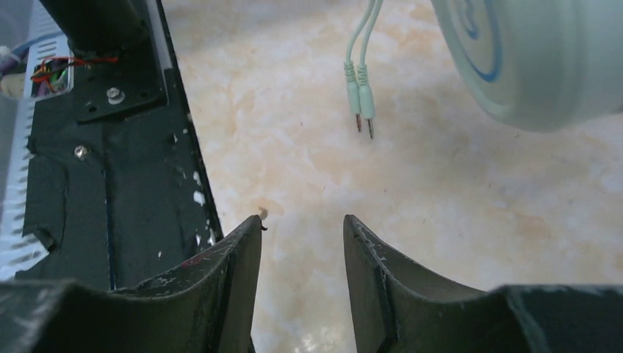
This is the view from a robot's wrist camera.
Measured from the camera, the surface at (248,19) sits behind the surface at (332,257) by 137 mm.
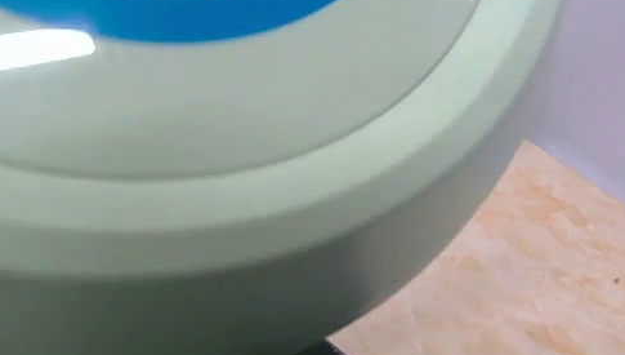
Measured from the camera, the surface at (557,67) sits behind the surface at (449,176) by 656 mm.
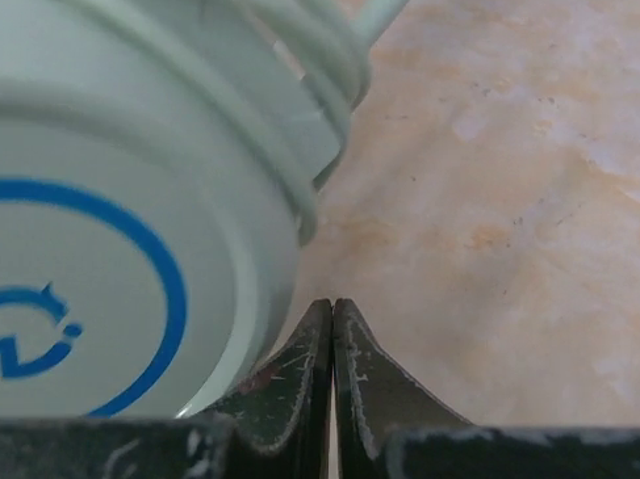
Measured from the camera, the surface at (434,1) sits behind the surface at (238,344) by 164 mm.
